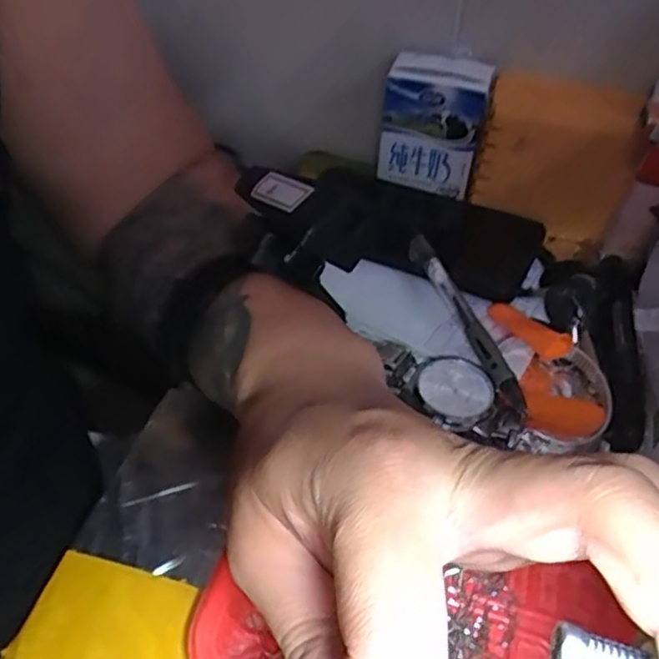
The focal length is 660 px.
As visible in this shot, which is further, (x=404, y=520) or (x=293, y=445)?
(x=293, y=445)

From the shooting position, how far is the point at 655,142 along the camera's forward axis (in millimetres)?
395

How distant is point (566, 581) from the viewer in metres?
0.27

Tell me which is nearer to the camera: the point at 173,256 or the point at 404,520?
the point at 404,520

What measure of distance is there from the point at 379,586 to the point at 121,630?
156 millimetres

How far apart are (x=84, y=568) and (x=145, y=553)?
0.02m

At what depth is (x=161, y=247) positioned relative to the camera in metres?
0.34

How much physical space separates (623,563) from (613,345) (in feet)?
0.91

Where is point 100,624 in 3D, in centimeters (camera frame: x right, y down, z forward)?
(-8.7, 11.2, 25.1)

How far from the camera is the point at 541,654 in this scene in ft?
0.82

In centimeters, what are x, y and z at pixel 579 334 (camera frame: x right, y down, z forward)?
(14.1, 0.3, 37.5)

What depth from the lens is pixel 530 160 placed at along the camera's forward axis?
53.7 cm

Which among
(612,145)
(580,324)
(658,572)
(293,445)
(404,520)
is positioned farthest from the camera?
(612,145)

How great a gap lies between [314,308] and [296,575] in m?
0.13

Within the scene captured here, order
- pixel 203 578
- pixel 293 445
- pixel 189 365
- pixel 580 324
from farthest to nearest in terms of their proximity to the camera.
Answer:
pixel 580 324, pixel 189 365, pixel 203 578, pixel 293 445

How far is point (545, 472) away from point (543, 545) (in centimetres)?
1.5

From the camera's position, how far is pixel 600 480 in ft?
0.42

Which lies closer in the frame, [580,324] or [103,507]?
[103,507]

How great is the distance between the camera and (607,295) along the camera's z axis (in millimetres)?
408

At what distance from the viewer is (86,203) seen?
1.115ft

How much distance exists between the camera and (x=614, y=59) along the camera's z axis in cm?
44.1

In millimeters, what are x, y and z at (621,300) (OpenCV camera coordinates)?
(175, -17, 397)

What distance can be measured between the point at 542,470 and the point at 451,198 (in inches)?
14.81
